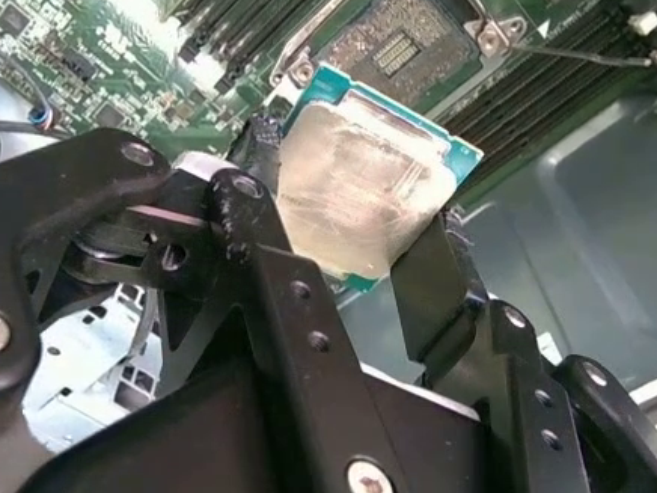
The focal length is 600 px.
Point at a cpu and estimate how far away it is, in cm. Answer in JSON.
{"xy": [360, 187], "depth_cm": 14.3}
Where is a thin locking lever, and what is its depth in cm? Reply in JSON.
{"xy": [583, 53], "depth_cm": 26.8}
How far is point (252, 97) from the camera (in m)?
0.286
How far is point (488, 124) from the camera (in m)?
0.290
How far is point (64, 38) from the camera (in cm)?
27.1
